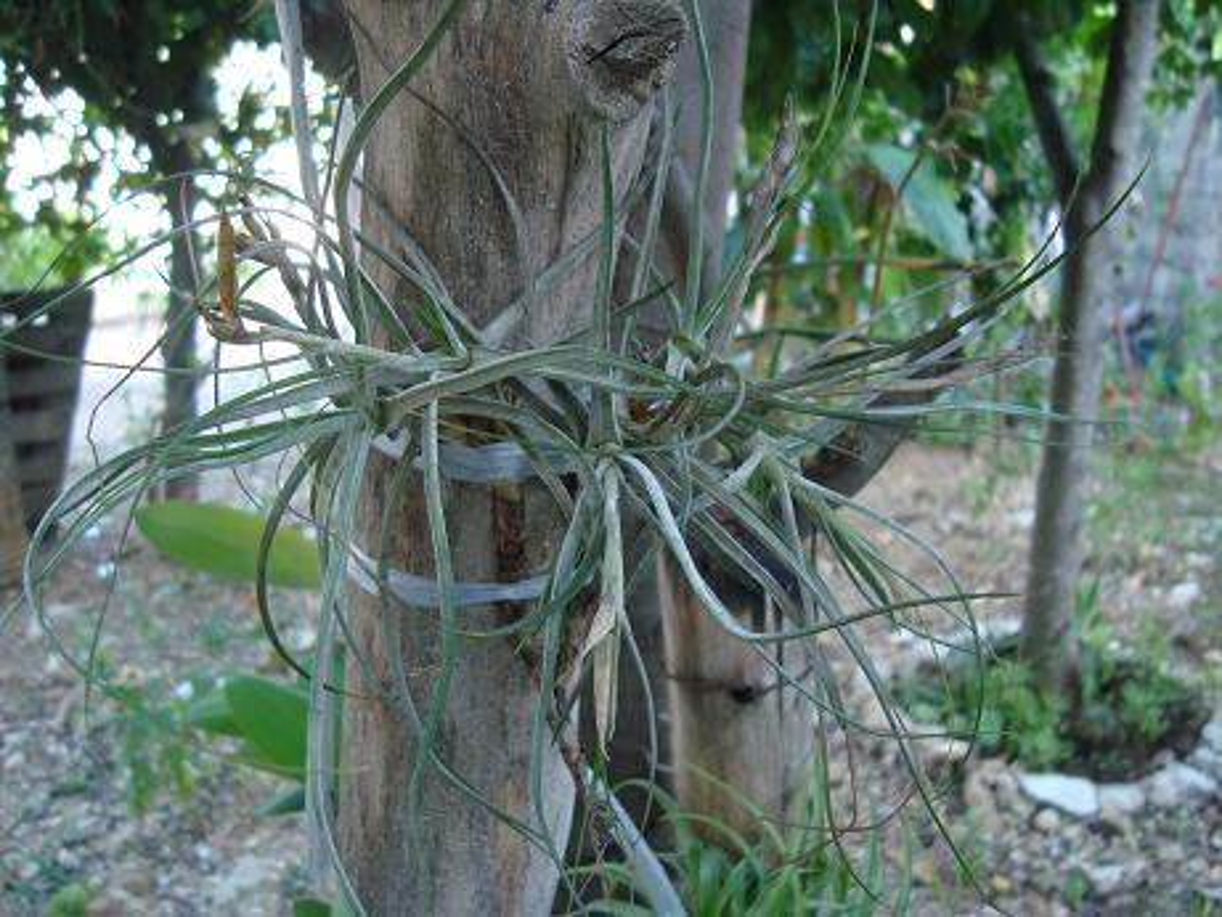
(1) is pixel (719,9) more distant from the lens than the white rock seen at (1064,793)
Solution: no
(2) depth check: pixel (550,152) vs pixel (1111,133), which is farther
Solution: Looks like pixel (1111,133).
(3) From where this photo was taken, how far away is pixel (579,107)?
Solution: That's 2.97 m.
